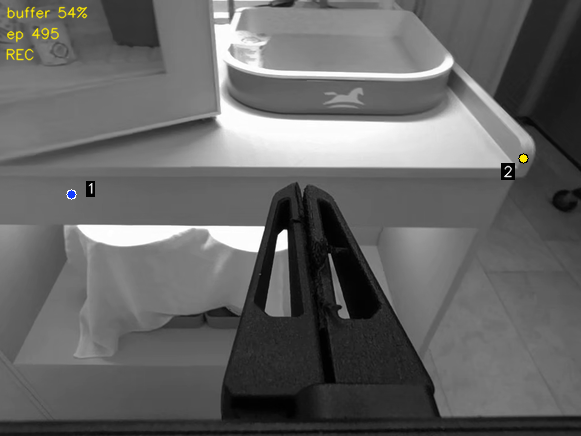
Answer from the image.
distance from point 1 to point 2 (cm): 54.2
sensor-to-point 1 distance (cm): 47.7
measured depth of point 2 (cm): 47.4
